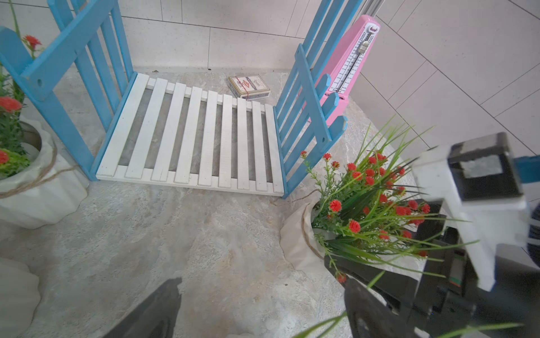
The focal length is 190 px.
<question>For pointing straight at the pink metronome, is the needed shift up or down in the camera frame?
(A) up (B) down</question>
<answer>A</answer>
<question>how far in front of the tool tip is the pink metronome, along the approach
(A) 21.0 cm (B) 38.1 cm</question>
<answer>B</answer>
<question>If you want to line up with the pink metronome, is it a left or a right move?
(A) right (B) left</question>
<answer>A</answer>
